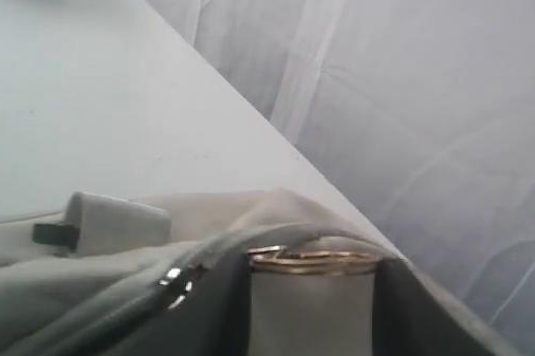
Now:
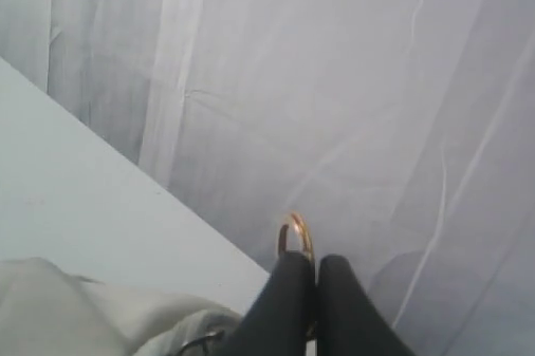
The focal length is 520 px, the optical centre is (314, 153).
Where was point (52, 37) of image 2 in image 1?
[203, 3]
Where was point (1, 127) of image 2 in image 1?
[165, 86]
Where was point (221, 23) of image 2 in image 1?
[366, 6]
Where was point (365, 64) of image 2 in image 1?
[509, 58]
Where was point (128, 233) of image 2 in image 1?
[272, 192]
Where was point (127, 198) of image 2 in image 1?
[269, 159]
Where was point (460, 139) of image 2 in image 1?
out of view
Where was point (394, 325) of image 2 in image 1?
[505, 306]
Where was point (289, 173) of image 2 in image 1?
[415, 152]
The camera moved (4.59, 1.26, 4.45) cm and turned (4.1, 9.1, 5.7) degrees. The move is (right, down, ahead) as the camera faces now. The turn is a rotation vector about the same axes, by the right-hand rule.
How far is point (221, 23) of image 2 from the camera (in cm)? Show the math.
Same point in image 1: (366, 6)
Lens distortion: small
With the camera's turn undone = (366, 6) rotated by (-4.1, -9.1, -5.7) degrees = (270, 45)
Shift in x = 270 - 221 = 49 px
Pixels from centre = 270 - 314 = -44 px
Depth = (focal length * move right - pixels from centre * move ahead) / shift = (520 * 4.59 - (-44) * 4.45) / 49 = (2386.8 - (-195.8)) / 49 = 2582.6 / 49 = 52.7 cm
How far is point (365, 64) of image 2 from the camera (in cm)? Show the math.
Same point in image 1: (509, 58)
Lens distortion: small
With the camera's turn undone = (509, 58) rotated by (-4.1, -9.1, -5.7) degrees = (410, 85)
Shift in x = 410 - 365 = 45 px
Pixels from centre = 410 - 314 = 96 px
Depth = (focal length * move right - pixels from centre * move ahead) / shift = (520 * 4.59 - 96 * 4.45) / 45 = (2386.8 - 427.2) / 45 = 1959.6 / 45 = 43.5 cm
